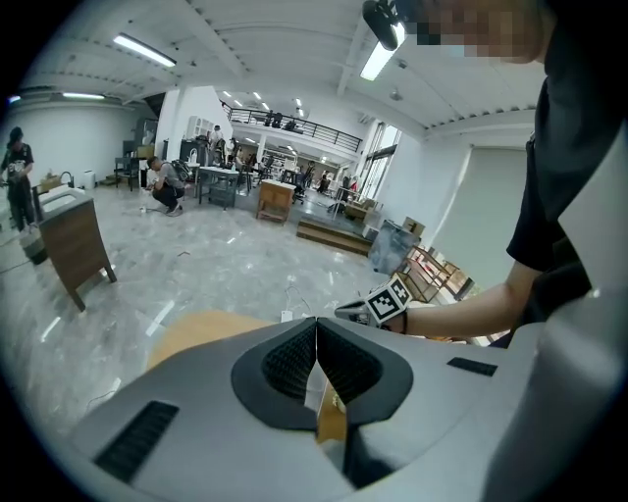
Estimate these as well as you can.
How far off is the spot at (379, 246) from whoever took this picture?
A. 2.49m
B. 1.54m
Answer: A
Could you estimate how much farther the spot at (377, 254) is from the camera than the spot at (422, 276)?
A. 0.76m
B. 3.35m
C. 7.05m
D. 1.59m
Answer: A
Which of the spot at (416, 196) and the spot at (206, 255) is at the greater distance from the camera?
A. the spot at (416, 196)
B. the spot at (206, 255)
Answer: A
Guess how far the spot at (256, 126) is from the lens.
A. 3.79m
B. 7.84m
Answer: A
In three-dimensional space, how far apart are the spot at (416, 196) and the spot at (422, 276)?
A. 0.76m
B. 1.67m
Answer: B
Tell me the distance from the viewpoint to the spot at (389, 155).
A. 6.46m
B. 3.66m
Answer: B
